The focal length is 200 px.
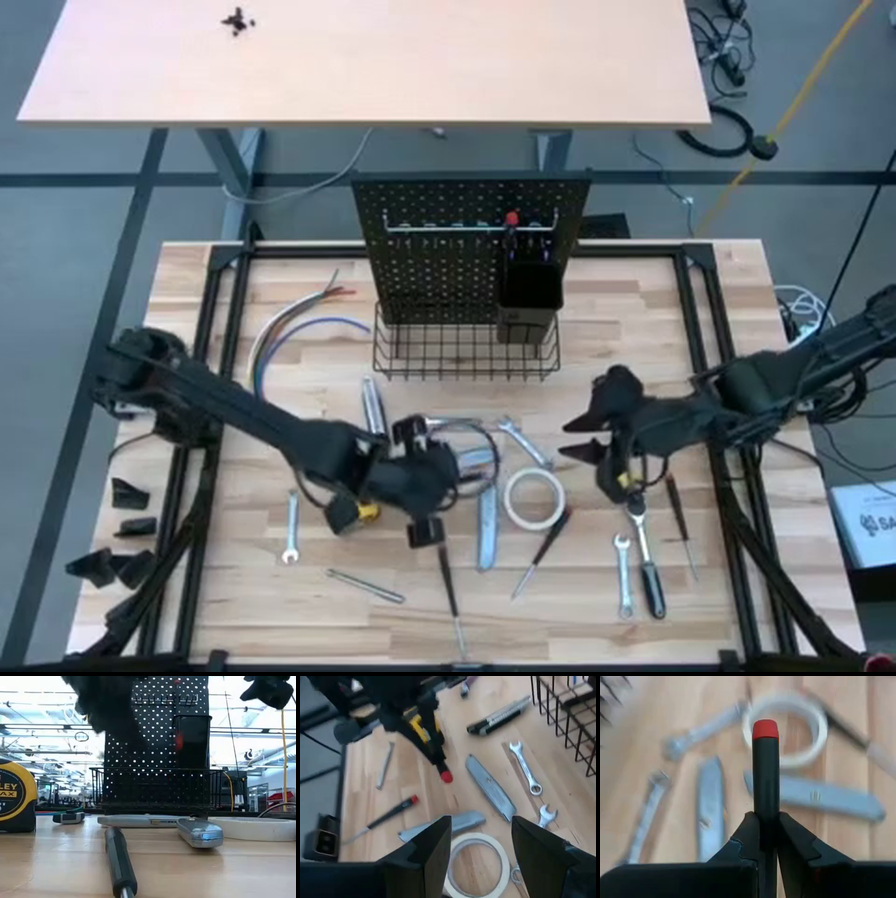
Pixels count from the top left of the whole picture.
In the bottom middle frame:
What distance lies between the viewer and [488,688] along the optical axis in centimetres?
48.8

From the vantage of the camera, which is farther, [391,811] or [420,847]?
[391,811]

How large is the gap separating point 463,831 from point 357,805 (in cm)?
24.4

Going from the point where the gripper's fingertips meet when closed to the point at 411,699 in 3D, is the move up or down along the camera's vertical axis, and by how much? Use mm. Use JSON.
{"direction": "up", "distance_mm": 123}

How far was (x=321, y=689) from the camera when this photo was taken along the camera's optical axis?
21.80 inches

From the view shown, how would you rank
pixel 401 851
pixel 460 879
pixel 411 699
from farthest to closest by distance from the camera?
pixel 460 879, pixel 411 699, pixel 401 851

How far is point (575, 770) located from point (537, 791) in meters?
0.073

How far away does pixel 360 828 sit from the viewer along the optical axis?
403 mm

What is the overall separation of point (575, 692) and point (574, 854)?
454mm

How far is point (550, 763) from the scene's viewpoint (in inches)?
13.32

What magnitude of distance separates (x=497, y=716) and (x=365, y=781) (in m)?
0.322

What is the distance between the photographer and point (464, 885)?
288 millimetres

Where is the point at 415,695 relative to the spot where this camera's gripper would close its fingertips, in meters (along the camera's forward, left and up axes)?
(0.131, 0.058, 0.128)

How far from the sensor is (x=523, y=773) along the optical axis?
34.6 cm

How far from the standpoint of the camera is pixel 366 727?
10.28 inches

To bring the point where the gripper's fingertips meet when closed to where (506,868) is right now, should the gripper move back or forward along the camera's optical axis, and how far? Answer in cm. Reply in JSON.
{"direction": "forward", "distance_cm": 16.3}

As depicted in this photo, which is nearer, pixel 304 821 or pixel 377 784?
pixel 377 784

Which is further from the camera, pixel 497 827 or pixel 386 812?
pixel 386 812

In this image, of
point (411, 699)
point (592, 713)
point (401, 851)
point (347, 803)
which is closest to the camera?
point (401, 851)

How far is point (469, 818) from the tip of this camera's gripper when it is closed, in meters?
0.219

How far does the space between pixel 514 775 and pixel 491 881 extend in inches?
7.13

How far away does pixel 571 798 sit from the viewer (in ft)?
0.975

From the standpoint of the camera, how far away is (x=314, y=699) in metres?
2.714

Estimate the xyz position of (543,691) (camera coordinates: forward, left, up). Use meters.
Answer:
(0.425, -0.213, 0.213)

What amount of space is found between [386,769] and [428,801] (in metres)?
0.147

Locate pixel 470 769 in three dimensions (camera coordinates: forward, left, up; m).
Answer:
(0.368, -0.042, 0.032)

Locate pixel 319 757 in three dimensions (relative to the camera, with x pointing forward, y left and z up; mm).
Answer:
(2063, 1269, 296)
